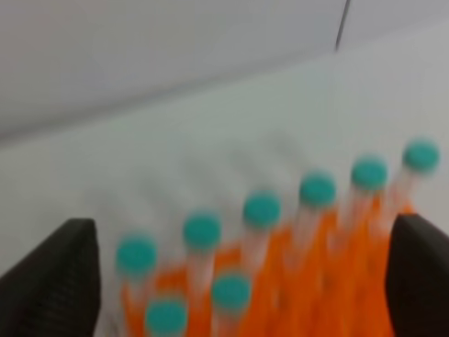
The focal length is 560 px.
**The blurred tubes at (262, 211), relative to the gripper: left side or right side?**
Looks like right.

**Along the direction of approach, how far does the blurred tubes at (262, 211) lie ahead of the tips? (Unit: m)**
Looks like 0.169 meters.

